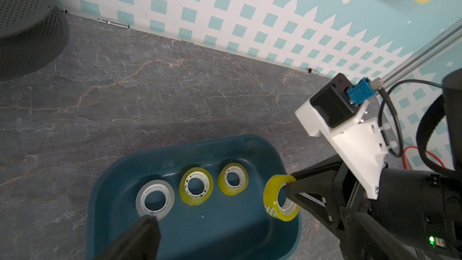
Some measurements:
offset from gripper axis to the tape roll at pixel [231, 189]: 0.030 m left, then 0.152 m down.
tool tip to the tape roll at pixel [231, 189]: 0.228 m.
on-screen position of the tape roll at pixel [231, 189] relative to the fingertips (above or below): Above.
